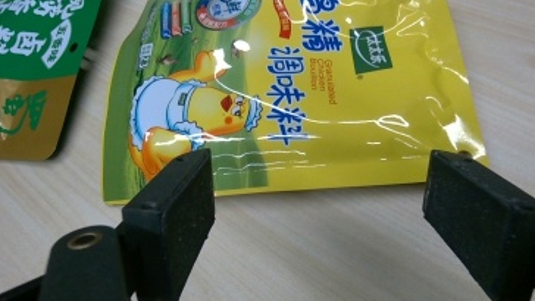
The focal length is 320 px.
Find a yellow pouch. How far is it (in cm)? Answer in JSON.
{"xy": [305, 84], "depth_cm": 16.5}
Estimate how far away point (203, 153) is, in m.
0.09
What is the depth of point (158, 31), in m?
0.20
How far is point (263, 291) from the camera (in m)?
0.15
